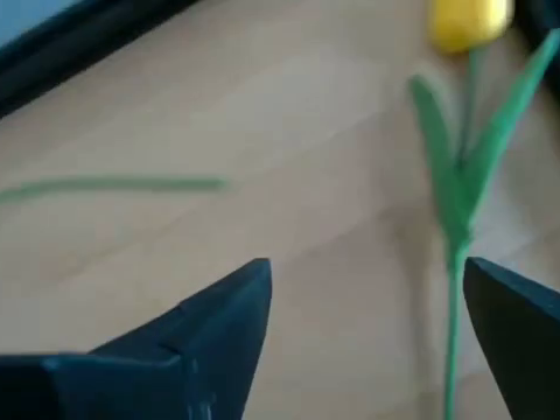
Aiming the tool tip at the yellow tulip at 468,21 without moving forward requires 54 millimeters to the right and 76 millimeters up.
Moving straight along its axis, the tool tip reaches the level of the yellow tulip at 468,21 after 108 millimeters.
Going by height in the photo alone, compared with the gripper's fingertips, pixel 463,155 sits higher.
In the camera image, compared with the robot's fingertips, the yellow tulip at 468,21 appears higher.
